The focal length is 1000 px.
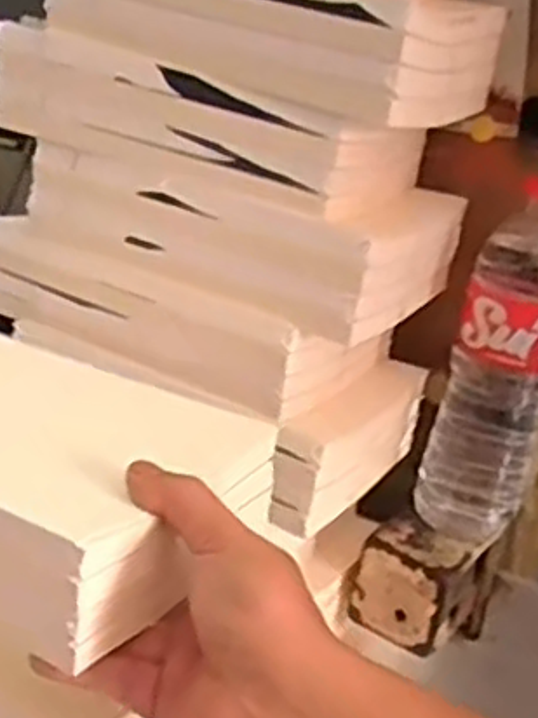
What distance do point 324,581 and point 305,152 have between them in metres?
0.279

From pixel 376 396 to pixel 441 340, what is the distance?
55 millimetres

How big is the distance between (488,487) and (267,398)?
17.2 cm

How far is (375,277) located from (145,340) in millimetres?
146

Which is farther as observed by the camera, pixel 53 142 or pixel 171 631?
pixel 53 142

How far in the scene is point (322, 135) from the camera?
49.3cm

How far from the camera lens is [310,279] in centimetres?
51.8

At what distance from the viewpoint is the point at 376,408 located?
630mm

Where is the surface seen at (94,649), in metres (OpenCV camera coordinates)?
(-0.070, 0.116, 0.409)

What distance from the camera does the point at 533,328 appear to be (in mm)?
573

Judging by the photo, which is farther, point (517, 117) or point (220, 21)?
point (517, 117)

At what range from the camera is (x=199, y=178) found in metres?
0.533

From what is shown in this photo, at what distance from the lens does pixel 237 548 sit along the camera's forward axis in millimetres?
407

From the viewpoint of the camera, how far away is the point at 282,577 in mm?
402

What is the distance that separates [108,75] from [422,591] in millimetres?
346

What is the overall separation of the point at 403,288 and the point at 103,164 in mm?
181

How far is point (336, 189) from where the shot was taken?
1.650 ft

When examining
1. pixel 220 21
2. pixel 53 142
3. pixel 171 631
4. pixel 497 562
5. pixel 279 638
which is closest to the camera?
pixel 279 638

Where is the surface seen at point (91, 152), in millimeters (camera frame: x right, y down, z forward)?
(-100, -116, 558)

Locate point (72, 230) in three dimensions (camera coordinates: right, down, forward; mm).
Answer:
(-114, -74, 579)

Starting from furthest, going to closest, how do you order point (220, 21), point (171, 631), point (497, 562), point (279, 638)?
point (497, 562) → point (220, 21) → point (171, 631) → point (279, 638)

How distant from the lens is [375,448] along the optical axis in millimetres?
621

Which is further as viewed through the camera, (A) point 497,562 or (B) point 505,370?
(A) point 497,562
